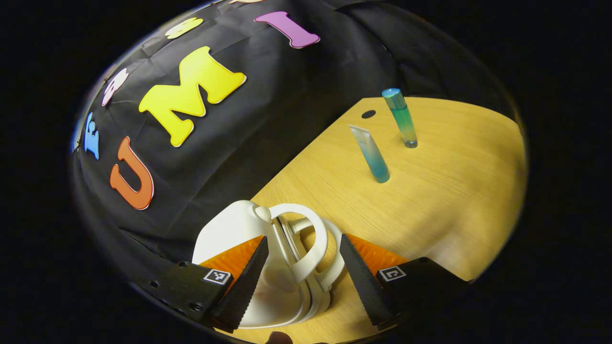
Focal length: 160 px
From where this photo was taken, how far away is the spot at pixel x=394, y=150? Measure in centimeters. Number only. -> 26
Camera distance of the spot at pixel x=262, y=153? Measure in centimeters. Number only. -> 44
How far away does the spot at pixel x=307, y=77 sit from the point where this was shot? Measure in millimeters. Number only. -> 389
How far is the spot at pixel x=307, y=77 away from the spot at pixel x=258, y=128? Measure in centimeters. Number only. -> 24
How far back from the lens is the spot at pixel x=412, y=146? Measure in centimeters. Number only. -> 23
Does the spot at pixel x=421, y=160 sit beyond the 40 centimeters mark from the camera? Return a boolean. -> False
